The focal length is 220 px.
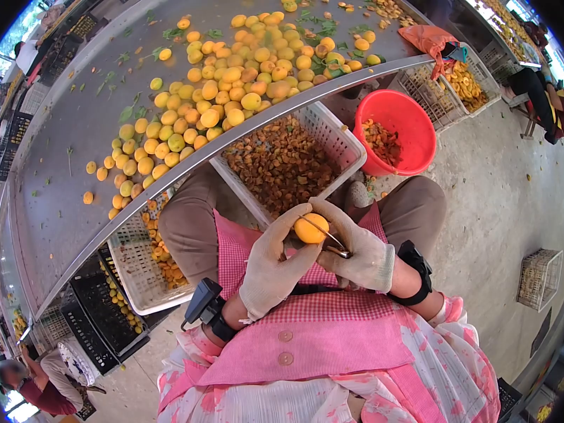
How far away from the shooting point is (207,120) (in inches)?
15.80

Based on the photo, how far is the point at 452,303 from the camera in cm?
24.9

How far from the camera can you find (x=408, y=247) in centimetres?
29.3

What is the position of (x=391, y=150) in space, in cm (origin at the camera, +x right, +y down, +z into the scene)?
(45.7, -25.8, 80.0)

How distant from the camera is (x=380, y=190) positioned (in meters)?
0.85

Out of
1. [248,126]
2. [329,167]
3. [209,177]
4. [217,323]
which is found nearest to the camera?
[217,323]

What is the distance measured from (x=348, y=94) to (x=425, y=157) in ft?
1.54

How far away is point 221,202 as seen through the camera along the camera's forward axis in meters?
0.85

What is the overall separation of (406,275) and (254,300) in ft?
0.63

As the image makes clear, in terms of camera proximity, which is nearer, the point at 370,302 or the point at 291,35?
the point at 370,302

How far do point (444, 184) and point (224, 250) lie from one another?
1.02 meters

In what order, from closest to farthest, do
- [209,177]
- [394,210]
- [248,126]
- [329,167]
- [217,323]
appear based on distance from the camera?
1. [217,323]
2. [248,126]
3. [394,210]
4. [209,177]
5. [329,167]

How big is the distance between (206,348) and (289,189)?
60.5 cm

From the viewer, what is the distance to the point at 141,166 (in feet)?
1.41

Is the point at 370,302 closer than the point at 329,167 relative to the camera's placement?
Yes

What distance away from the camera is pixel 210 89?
0.40m

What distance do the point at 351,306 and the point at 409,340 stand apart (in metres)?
0.09

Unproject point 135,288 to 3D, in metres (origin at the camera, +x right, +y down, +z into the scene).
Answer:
(-0.541, 0.274, 0.626)

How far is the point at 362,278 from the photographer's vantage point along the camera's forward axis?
0.762ft

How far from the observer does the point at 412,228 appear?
0.39m

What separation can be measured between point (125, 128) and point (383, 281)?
0.65 meters

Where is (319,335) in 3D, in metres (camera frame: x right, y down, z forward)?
(0.043, 0.140, 0.215)

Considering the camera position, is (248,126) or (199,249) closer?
(248,126)
